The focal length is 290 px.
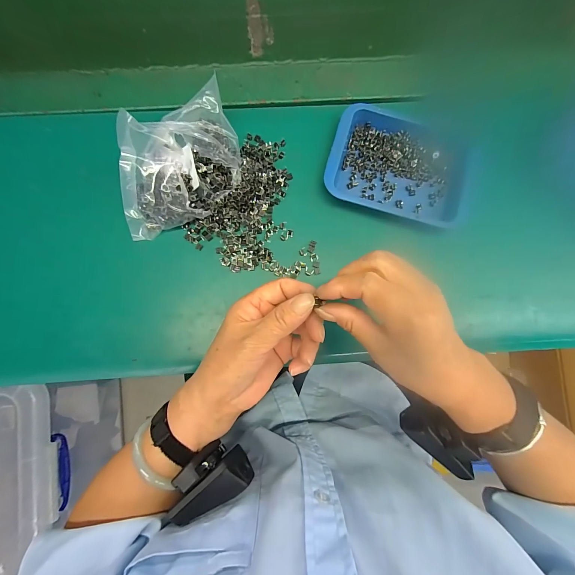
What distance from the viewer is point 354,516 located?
213 mm

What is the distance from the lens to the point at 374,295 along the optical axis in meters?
0.186

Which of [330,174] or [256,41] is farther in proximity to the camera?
[256,41]

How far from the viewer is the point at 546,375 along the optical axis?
880 millimetres

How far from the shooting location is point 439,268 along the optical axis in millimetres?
334

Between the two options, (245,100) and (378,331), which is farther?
(245,100)

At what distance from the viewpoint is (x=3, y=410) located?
0.625m

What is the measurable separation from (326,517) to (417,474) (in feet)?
0.305

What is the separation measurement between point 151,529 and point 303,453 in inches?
5.43

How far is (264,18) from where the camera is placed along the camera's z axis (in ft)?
1.199

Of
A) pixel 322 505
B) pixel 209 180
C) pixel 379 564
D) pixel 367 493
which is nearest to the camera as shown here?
pixel 379 564

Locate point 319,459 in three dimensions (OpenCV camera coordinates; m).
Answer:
(0.029, 0.156, 0.261)

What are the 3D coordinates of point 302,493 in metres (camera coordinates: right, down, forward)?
(0.011, 0.152, 0.212)

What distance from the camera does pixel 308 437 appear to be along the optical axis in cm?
31.4

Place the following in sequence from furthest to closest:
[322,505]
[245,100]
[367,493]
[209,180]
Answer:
1. [245,100]
2. [209,180]
3. [367,493]
4. [322,505]

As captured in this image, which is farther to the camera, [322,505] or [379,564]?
[322,505]

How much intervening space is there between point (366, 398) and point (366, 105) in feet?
1.292

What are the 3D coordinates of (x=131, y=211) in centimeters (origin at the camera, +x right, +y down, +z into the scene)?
(-16.1, -7.9, 29.9)

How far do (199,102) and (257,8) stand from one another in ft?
0.619

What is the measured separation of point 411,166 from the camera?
0.330m

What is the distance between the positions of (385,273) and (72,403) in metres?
0.973

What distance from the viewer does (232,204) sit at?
315 millimetres

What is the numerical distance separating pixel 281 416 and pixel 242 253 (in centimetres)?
21.5
